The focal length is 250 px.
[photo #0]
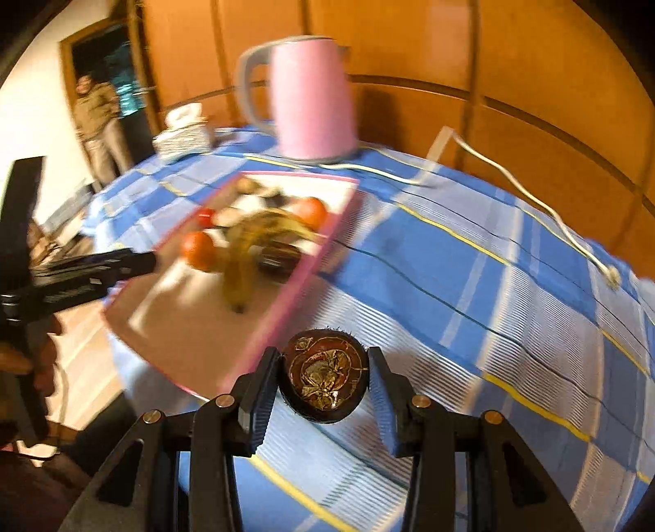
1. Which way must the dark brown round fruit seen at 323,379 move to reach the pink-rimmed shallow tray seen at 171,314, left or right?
left
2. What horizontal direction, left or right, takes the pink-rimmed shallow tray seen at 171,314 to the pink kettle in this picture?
right
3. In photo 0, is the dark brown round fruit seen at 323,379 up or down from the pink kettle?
down
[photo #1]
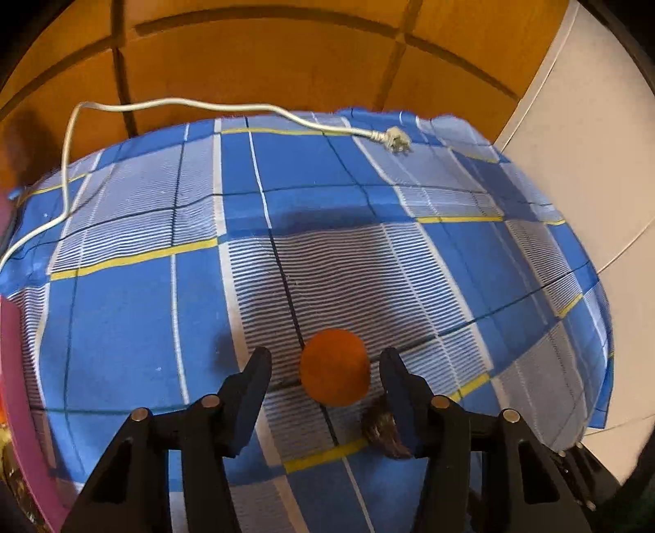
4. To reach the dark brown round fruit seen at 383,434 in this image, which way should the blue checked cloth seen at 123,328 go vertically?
down
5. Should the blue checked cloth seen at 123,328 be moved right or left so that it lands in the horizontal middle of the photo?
right
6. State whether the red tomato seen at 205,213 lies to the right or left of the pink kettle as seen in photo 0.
left
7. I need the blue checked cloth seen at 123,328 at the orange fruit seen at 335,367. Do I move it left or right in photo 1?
right
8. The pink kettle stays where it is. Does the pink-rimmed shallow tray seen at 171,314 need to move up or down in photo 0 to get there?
up
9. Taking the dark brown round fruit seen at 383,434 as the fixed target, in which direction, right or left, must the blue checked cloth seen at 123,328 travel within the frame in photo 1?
right
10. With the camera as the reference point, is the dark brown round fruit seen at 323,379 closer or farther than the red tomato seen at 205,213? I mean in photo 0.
closer
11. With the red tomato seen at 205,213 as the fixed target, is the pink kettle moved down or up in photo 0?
down
